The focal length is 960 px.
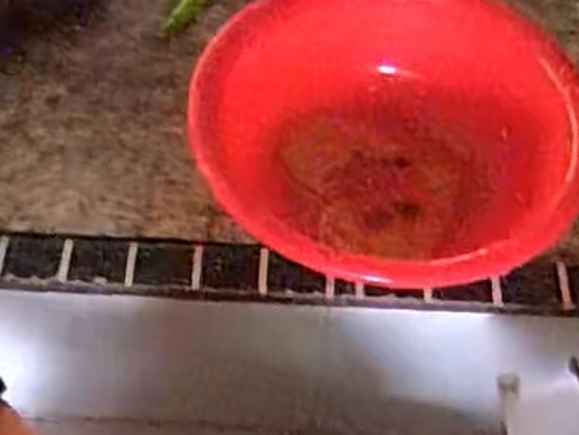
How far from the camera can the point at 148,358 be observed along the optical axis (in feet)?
2.096

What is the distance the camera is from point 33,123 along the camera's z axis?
63.4 cm

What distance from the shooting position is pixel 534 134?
629 millimetres

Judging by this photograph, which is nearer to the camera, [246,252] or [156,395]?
[246,252]

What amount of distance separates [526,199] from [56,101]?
318mm

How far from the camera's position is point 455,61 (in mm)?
633

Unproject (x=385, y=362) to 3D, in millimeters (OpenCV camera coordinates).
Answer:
(63, 96, 636)

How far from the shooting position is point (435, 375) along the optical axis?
0.637 m

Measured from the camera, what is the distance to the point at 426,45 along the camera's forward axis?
2.075 feet

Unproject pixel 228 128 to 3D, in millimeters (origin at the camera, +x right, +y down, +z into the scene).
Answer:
(-38, -55, 592)

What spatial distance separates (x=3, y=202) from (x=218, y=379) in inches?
7.44

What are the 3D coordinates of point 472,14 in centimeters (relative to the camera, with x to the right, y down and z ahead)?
(11.7, -13.0, 62.6)

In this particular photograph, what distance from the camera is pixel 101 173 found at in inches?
24.31

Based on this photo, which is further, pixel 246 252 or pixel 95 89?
pixel 95 89

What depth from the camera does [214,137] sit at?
59.0 centimetres

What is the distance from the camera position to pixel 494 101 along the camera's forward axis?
633mm

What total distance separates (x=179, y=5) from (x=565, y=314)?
344mm

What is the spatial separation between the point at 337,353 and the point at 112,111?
224 millimetres

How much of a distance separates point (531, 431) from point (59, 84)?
1.248ft

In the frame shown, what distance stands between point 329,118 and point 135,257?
0.155 meters
